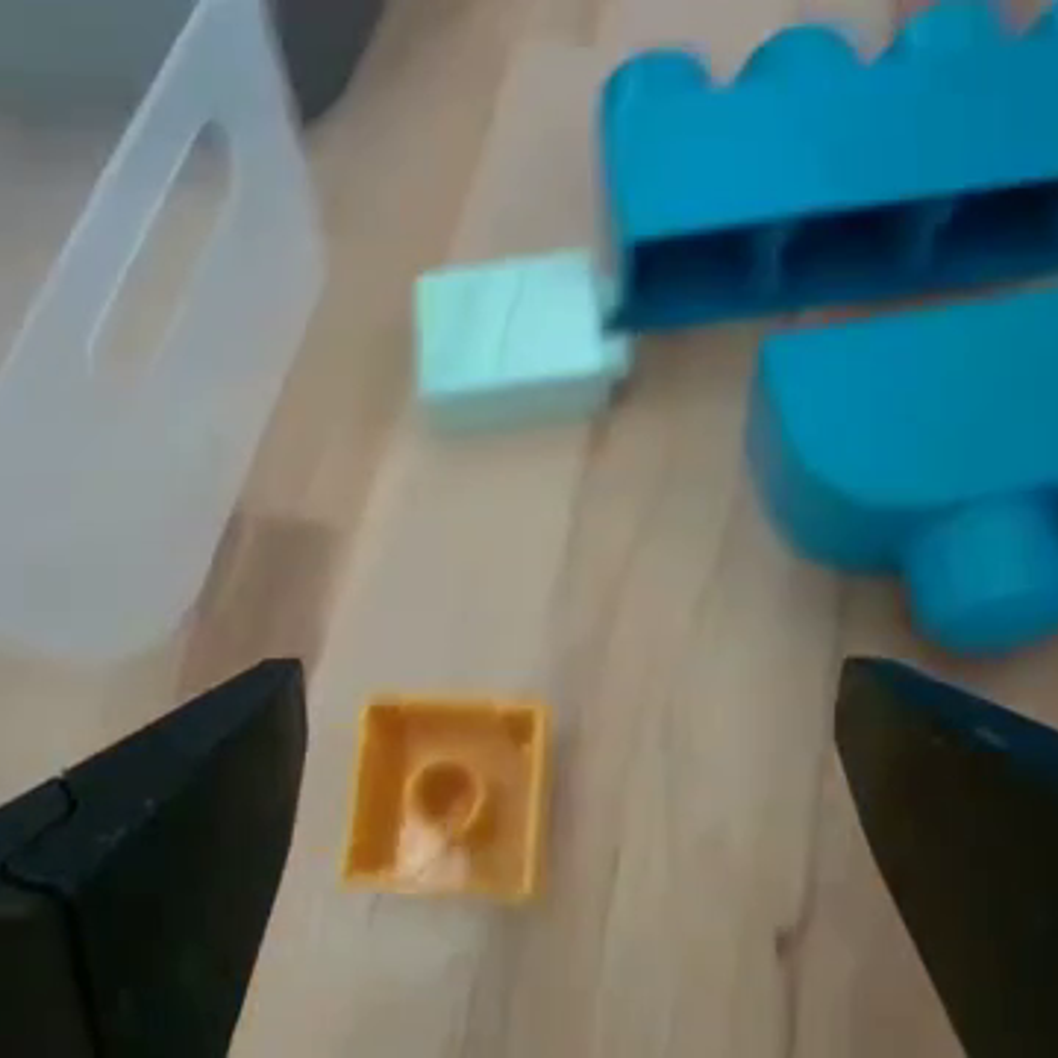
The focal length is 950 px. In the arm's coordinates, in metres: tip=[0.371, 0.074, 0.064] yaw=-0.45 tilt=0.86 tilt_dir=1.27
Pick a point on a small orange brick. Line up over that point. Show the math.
Small orange brick: at (445, 789)
Going straight down, the gripper lands at: (622, 832)
Error right in the picture ≈ -0.029 m
Error up in the picture ≈ 0.004 m
Picture right, in the arm's axes = (cos(yaw), sin(yaw)) = (cos(-0.45), sin(-0.45)) = (0.900, -0.435)
Picture up, in the arm's axes = (-sin(yaw), cos(yaw)) = (0.435, 0.900)
Move = error right × picture right + error up × picture up = -0.029 × (0.900, -0.435) + 0.004 × (0.435, 0.900) = (-0.024, 0.016) m
Goal = tip + move = (0.371, 0.074) + (-0.024, 0.016) = (0.347, 0.090) m
Length of the move = √((-0.024)² + 0.016²) = 0.029 m
Lined up to begin with (within 0.02 m)? 0.029 ≥ 0.02, so no
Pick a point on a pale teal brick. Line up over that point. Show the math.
Pale teal brick: at (518, 330)
Going straight down, the gripper lands at: (622, 832)
Error right in the picture ≈ -0.014 m
Error up in the picture ≈ 0.099 m
Picture right, in the arm's axes = (cos(yaw), sin(yaw)) = (cos(-0.45), sin(-0.45)) = (0.900, -0.435)
Picture up, in the arm's axes = (-sin(yaw), cos(yaw)) = (0.435, 0.900)
Move = error right × picture right + error up × picture up = -0.014 × (0.900, -0.435) + 0.099 × (0.435, 0.900) = (0.030, 0.095) m
Goal = tip + move = (0.371, 0.074) + (0.030, 0.095) = (0.401, 0.169) m
Length of the move = √(0.030² + 0.095²) = 0.100 m
Lined up to begin with (within 0.02 m)? 0.100 ≥ 0.02, so no
